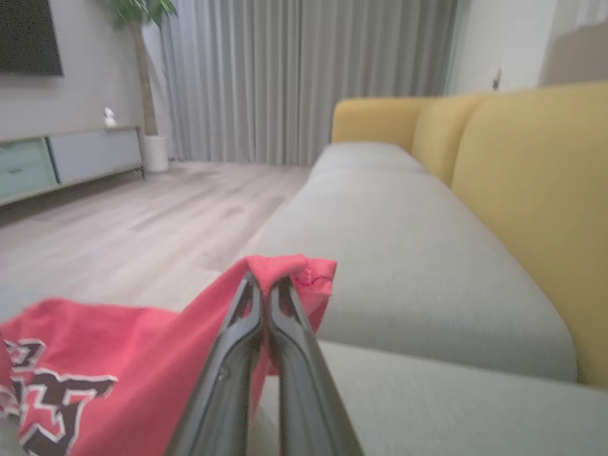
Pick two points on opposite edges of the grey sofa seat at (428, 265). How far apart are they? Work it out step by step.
Real size ≈ 52.3 cm
Edge pixels: (260, 236), (535, 284)
Size in the image = √((535 - 260)² + (284 - 236)²) = 279 px
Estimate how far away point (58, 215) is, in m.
2.019
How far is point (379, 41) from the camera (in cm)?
294.2
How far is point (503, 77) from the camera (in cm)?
162.5
